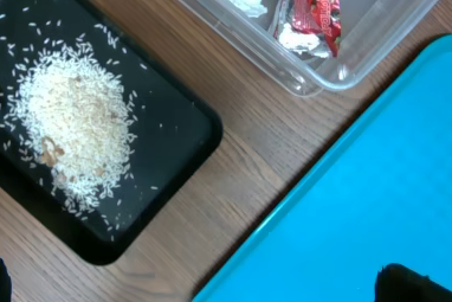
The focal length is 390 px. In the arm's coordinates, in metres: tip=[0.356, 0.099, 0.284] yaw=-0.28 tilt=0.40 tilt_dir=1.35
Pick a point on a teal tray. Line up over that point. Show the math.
Teal tray: pixel (433, 194)
Where the gripper would land: (200, 160)
Offset right in the image ≈ 0.231 m
Offset up in the image ≈ -0.031 m
Image right, in the arm's axes = (cos(yaw), sin(yaw)) = (cos(-0.28), sin(-0.28)) = (0.961, -0.276)
Image up, in the arm's axes = (-sin(yaw), cos(yaw)) = (0.276, 0.961)
Move = offset right × image right + offset up × image up = 0.231 × (0.961, -0.276) + (-0.031) × (0.276, 0.961) = (0.213, -0.094) m
New position = tip + move = (0.356, 0.099) + (0.213, -0.094) = (0.569, 0.005) m
Distance to move = √(0.213² + (-0.094)²) = 0.233 m
Lined up to begin with (within 0.02 m)? 0.233 ≥ 0.02, so no
